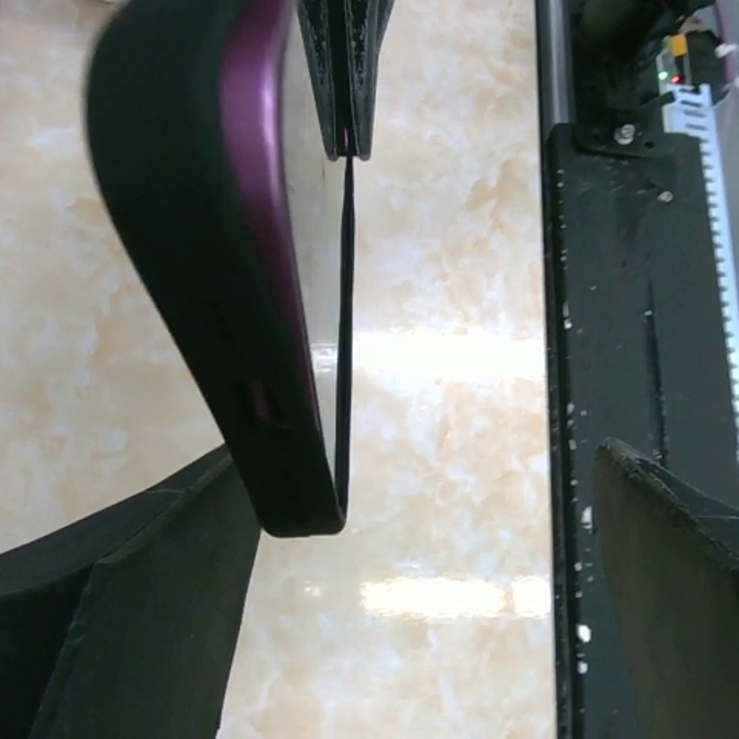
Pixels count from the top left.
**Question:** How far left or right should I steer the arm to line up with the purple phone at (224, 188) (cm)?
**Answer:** 1.6cm to the left

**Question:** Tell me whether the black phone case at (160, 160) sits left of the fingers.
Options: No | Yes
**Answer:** Yes

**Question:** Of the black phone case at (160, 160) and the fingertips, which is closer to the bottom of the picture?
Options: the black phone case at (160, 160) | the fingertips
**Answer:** the fingertips

